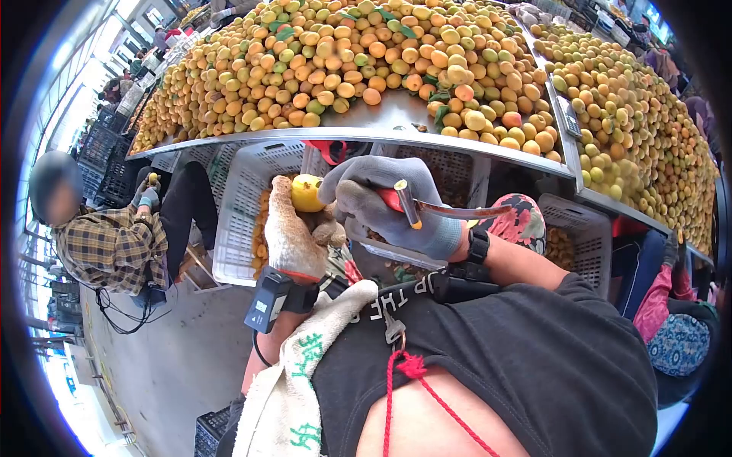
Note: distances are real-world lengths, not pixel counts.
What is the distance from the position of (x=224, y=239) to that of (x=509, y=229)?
2.917 ft

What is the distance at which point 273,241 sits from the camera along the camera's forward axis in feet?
0.796

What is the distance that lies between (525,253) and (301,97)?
24.35 inches

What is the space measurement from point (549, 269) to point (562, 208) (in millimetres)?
582

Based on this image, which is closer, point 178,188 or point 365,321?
point 365,321

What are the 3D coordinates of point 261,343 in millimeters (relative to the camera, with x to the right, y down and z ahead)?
(-140, 138, 244)

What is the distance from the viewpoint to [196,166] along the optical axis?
721mm

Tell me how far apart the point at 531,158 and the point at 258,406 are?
0.598 metres

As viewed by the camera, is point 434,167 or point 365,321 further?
point 434,167

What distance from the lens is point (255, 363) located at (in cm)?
25.2

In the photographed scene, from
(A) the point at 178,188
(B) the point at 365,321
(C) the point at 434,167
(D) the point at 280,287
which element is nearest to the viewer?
(D) the point at 280,287

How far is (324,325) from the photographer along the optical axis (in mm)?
217

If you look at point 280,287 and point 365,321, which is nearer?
point 280,287

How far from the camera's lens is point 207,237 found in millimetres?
851

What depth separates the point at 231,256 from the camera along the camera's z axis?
2.538 ft

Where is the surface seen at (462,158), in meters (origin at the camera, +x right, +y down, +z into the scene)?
(0.377, -0.317, 0.915)

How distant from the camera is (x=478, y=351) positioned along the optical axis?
0.156m

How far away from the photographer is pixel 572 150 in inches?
15.88

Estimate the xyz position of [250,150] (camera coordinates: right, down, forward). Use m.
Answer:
(-0.509, -0.337, 0.826)

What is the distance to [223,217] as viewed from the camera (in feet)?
2.467

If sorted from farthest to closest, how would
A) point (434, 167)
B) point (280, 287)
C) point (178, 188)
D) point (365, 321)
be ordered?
point (434, 167), point (178, 188), point (365, 321), point (280, 287)

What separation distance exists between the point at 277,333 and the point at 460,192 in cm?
81.4

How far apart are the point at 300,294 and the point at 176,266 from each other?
0.781 metres
